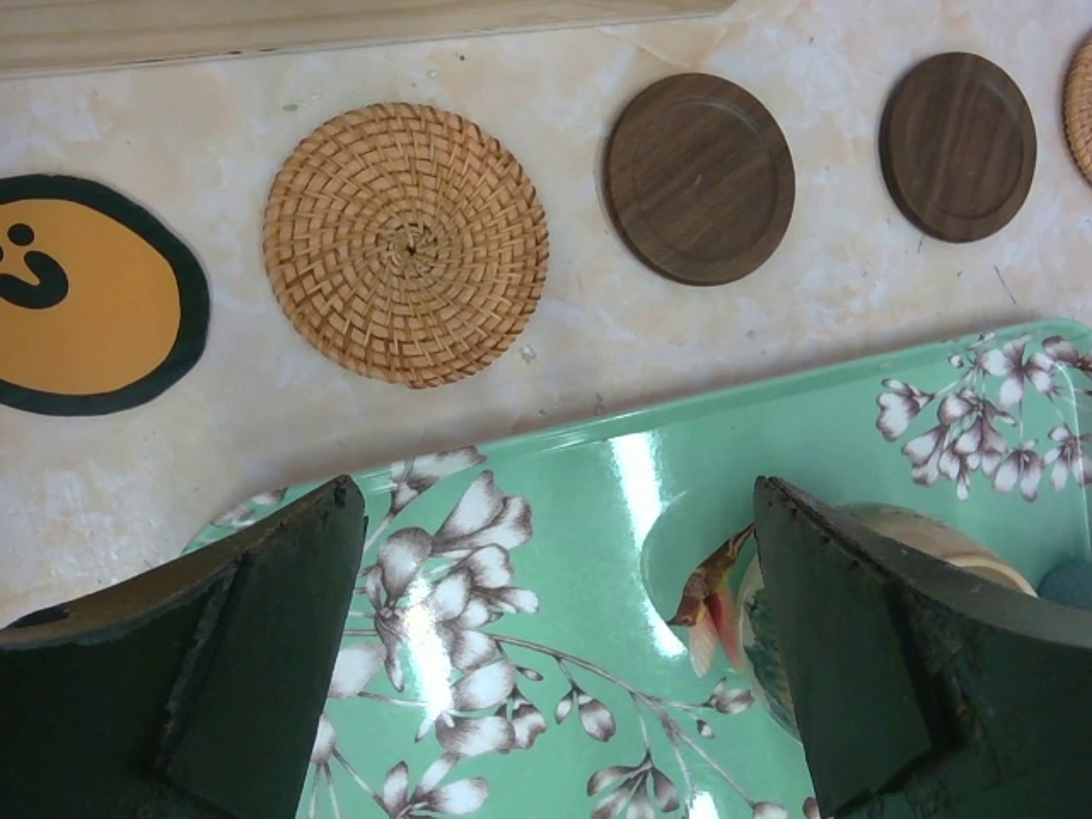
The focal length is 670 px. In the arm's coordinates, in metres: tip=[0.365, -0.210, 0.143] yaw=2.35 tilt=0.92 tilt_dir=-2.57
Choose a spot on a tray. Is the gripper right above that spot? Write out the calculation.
Tray: pixel (514, 678)
Spot straight below the gripper: (486, 464)
Error right in the picture ~ 0.013 m
Error up in the picture ~ -0.089 m
Picture right, in the arm's axes = (cos(yaw), sin(yaw)) = (cos(2.35), sin(2.35)) = (-0.703, 0.711)
Picture up, in the arm's axes = (-sin(yaw), cos(yaw)) = (-0.711, -0.703)
Move = error right * picture right + error up * picture up = 0.013 * (-0.703, 0.711) + (-0.089) * (-0.711, -0.703) = (0.054, 0.072) m
Goal = tip + move = (0.365, -0.210) + (0.054, 0.072) = (0.419, -0.138) m
Distance to move = sqrt(0.054**2 + 0.072**2) = 0.090 m
Lined up (within 0.02 m)? 0.090 >= 0.02, so no
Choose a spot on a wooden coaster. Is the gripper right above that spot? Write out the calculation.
Wooden coaster: pixel (700, 180)
Spot straight below the gripper: (486, 464)
Error right in the picture ~ 0.092 m
Error up in the picture ~ 0.120 m
Picture right, in the arm's axes = (cos(yaw), sin(yaw)) = (cos(2.35), sin(2.35)) = (-0.703, 0.711)
Picture up, in the arm's axes = (-sin(yaw), cos(yaw)) = (-0.711, -0.703)
Move = error right * picture right + error up * picture up = 0.092 * (-0.703, 0.711) + 0.120 * (-0.711, -0.703) = (-0.150, -0.019) m
Goal = tip + move = (0.365, -0.210) + (-0.150, -0.019) = (0.215, -0.229) m
Distance to move = sqrt((-0.150)**2 + (-0.019)**2) = 0.151 m
Lined up (within 0.02 m)? 0.151 >= 0.02, so no
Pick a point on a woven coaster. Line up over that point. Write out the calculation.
Woven coaster: pixel (406, 239)
Spot straight below the gripper: (486, 464)
Error right in the picture ~ -0.031 m
Error up in the picture ~ 0.087 m
Picture right, in the arm's axes = (cos(yaw), sin(yaw)) = (cos(2.35), sin(2.35)) = (-0.703, 0.711)
Picture up, in the arm's axes = (-sin(yaw), cos(yaw)) = (-0.711, -0.703)
Move = error right * picture right + error up * picture up = -0.031 * (-0.703, 0.711) + 0.087 * (-0.711, -0.703) = (-0.040, -0.083) m
Goal = tip + move = (0.365, -0.210) + (-0.040, -0.083) = (0.325, -0.293) m
Distance to move = sqrt((-0.040)**2 + (-0.083)**2) = 0.092 m
Lined up before the move (within 0.02 m)? 0.092 >= 0.02, so no
